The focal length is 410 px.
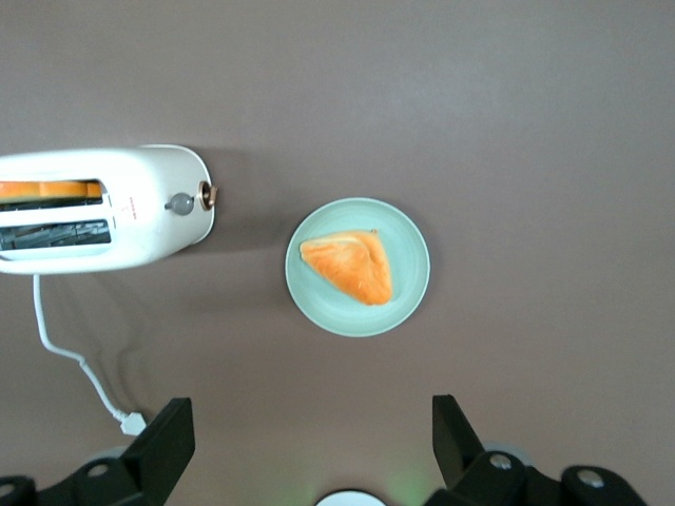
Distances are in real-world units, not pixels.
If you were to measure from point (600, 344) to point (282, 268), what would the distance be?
48.7cm

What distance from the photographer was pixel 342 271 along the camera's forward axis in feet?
1.767

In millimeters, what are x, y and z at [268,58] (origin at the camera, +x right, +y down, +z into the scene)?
(-96, -253, 524)

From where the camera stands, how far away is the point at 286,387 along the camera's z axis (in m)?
0.637

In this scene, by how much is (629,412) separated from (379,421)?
0.389 meters

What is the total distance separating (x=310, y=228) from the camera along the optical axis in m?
0.567

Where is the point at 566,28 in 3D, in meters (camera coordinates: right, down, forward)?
(0.281, -0.281, 0.502)

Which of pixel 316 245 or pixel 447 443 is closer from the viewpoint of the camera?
pixel 447 443

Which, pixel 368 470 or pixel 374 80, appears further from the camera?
pixel 368 470

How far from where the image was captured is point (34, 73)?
1.764 ft

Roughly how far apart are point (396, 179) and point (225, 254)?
0.266 metres

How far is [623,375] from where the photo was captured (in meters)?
0.613

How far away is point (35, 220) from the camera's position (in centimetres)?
42.4

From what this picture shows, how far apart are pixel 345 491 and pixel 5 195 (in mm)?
630

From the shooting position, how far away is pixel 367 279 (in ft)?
1.801

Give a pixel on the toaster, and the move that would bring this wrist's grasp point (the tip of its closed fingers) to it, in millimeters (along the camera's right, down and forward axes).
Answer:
(107,206), offset (-233, -103, 261)

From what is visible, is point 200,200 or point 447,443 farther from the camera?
point 200,200

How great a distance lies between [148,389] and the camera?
64.8 cm
